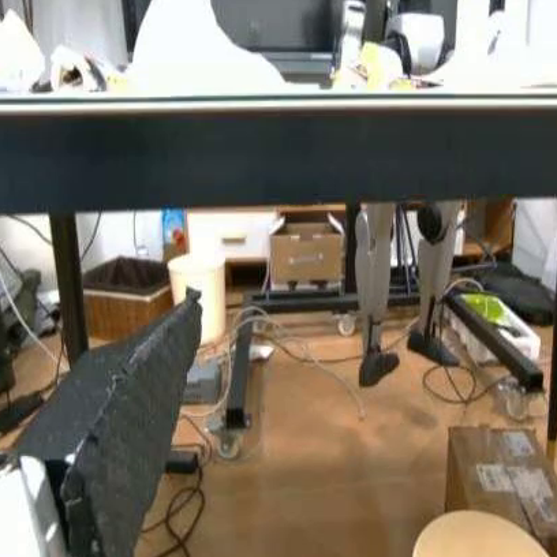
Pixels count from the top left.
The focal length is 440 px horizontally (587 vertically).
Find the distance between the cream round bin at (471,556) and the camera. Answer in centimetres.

around 78.2 centimetres

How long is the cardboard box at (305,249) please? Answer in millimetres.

around 347 millimetres

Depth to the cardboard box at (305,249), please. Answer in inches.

around 85.2 inches

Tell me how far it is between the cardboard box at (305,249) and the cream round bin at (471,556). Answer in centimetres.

around 154.1 centimetres

